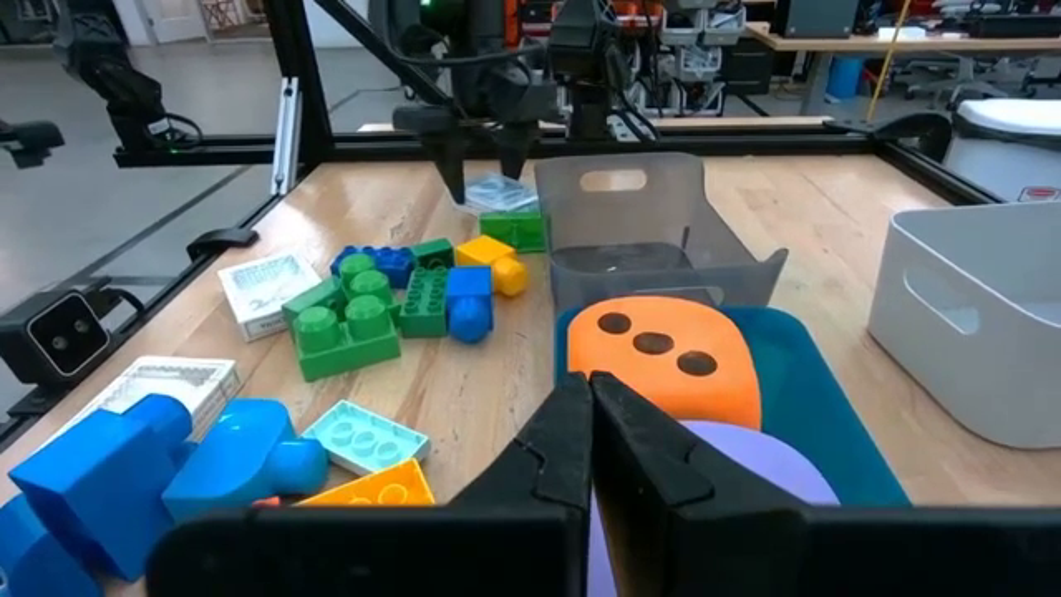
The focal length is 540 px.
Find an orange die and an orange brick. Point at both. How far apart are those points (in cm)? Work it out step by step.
Orange die: pixel (668, 345), depth ≈ 23.5 cm
Orange brick: pixel (392, 488), depth ≈ 24.7 cm
Offset in the image plane ≈ 14.2 cm
Depth offset = 24.7 − 23.5 = 1.2 cm
Distance = √(offset in the image plane² + depth offset²) = √(14.2² + 1.2²) = 14.3 cm
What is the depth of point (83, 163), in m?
3.256
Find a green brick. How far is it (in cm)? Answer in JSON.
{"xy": [421, 317], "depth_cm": 37.0}
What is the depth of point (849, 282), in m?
0.426
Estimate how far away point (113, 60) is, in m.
0.642
